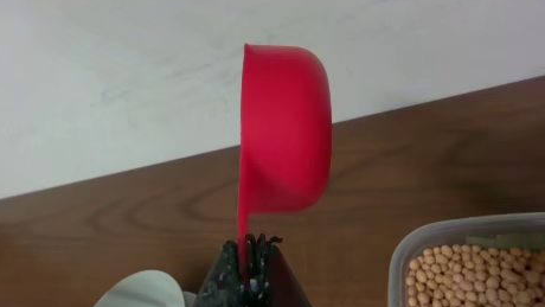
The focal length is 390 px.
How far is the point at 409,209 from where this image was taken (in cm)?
39.1

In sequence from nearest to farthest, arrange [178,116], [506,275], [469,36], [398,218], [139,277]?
[506,275] → [139,277] → [398,218] → [469,36] → [178,116]

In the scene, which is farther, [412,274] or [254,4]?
[254,4]

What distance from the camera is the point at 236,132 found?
1.865ft

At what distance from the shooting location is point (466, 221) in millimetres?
280

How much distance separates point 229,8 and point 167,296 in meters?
0.314

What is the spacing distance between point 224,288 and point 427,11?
407 millimetres

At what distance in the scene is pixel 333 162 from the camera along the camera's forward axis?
0.477 meters

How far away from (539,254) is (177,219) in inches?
15.77

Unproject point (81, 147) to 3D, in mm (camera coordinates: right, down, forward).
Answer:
(-339, -10, 652)

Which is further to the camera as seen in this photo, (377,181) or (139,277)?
(377,181)

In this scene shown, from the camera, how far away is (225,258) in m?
0.091

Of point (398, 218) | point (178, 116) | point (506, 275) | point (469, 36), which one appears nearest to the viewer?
point (506, 275)

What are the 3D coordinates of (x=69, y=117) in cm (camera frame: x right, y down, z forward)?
(-33.4, -5.8, 60.1)

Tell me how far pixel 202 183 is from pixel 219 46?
0.658 feet

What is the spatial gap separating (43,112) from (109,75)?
0.172 meters

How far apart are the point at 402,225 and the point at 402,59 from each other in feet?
0.622

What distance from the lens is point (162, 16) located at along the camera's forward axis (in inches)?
17.69

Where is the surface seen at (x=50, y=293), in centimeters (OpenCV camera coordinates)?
(-32.1, 20.2, 53.1)

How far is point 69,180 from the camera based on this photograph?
73.1cm

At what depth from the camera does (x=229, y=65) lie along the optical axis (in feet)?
1.598

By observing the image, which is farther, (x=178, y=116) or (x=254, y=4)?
(x=178, y=116)

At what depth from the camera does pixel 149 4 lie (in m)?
0.442
